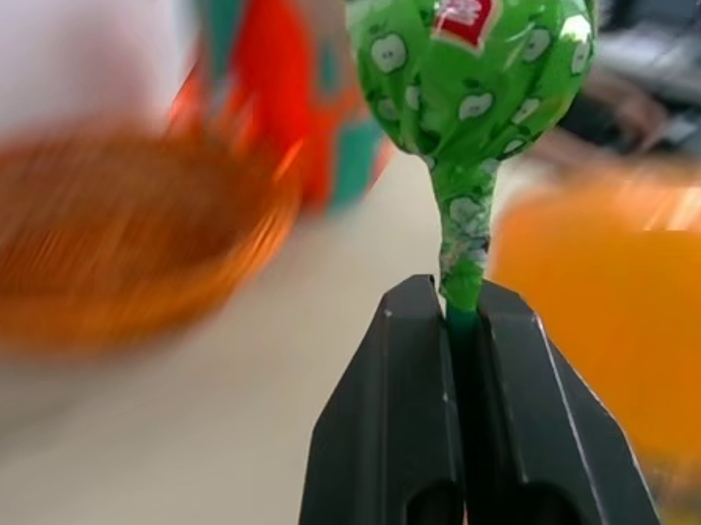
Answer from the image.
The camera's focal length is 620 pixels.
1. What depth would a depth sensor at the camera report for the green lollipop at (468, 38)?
~7.7 centimetres.
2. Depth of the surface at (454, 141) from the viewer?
~8.1 centimetres.
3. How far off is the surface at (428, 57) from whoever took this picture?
~7.9 centimetres.
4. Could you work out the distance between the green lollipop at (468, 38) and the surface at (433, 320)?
~3.6 centimetres.
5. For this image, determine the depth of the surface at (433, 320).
~7.7 centimetres.
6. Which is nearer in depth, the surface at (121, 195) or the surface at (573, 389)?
The surface at (573, 389).
